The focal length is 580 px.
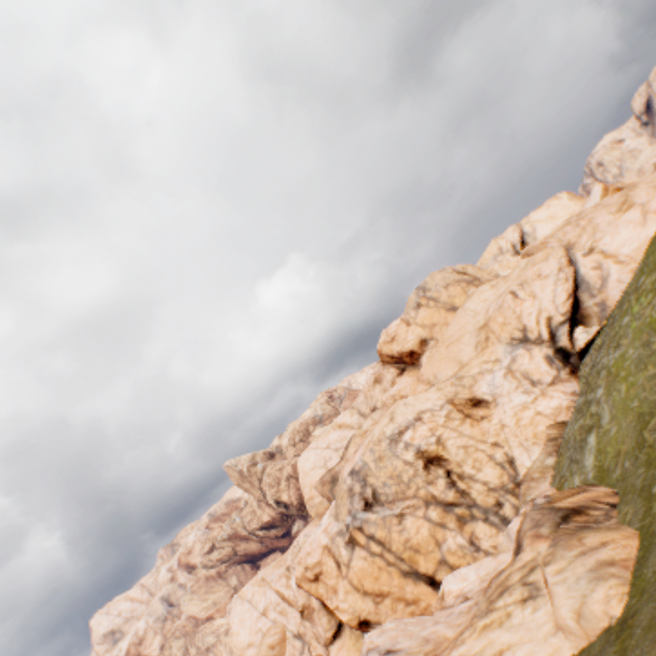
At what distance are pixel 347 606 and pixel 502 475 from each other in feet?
55.1

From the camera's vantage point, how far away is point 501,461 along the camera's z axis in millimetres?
43263

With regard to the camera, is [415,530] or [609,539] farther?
[415,530]

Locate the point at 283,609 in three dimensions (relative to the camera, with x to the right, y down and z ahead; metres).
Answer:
(-5.07, 33.27, 63.64)

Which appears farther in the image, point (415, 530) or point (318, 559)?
point (318, 559)

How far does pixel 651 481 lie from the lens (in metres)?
23.8

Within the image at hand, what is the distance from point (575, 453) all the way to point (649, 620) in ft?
59.9

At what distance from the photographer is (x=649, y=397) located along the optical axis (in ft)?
92.8

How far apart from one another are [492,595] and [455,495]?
1704 centimetres

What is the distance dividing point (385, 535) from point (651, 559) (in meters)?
26.7

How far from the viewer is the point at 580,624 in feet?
61.3

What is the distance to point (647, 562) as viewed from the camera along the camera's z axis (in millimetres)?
18580

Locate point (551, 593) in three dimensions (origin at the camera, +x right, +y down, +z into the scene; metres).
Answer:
(8.68, 10.25, 20.88)

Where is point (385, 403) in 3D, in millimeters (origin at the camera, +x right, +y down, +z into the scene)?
(6557, 8802, 64364)

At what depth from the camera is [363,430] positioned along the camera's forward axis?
6259 centimetres

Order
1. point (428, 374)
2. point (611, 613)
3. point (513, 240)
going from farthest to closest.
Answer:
point (513, 240) → point (428, 374) → point (611, 613)

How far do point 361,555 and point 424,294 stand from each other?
114ft

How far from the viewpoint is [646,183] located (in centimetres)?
4512

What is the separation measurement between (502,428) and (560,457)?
9.24m

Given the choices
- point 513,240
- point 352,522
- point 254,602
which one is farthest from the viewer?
point 513,240

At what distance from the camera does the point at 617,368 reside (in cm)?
3232

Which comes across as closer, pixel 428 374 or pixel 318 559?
pixel 318 559

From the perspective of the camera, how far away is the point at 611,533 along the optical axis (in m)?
22.3
